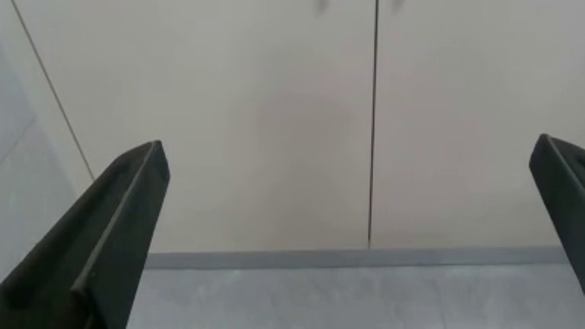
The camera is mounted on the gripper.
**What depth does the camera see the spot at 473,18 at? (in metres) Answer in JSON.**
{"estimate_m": 0.530}

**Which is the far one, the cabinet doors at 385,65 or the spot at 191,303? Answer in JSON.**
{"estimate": "spot at 191,303"}

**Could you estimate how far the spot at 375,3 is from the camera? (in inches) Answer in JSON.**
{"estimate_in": 20.8}

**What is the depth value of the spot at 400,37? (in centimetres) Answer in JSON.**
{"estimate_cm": 55.1}

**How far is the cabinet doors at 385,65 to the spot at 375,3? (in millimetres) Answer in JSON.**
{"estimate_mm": 77}

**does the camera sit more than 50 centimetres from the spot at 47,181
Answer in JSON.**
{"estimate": true}

